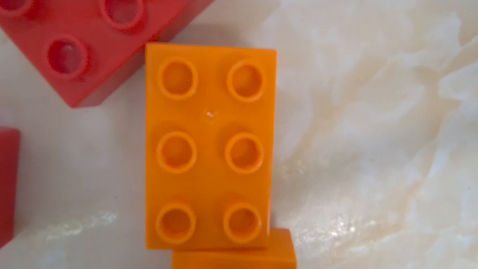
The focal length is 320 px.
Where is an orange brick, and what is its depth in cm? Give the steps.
Position in the image: (210, 87)
Edge pixels: (204, 249), (211, 47)
Apparent span = √((211 − 204)² + (249 − 47)²) = 202 px
Actual span ≈ 4.3 cm
Depth = focal length × actual span / apparent span = 320 × 4.3 / 202 = 6.8 cm
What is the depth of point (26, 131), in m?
0.091
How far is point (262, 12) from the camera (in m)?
0.094
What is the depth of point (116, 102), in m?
0.093
